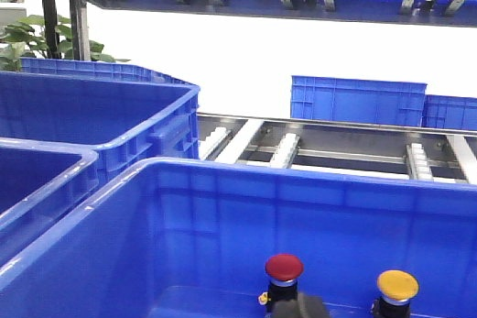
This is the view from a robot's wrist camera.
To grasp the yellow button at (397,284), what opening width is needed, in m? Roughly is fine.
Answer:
0.04 metres.
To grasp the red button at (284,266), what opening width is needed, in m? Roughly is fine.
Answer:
0.04 metres.
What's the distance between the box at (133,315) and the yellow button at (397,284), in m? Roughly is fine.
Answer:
0.26 metres.
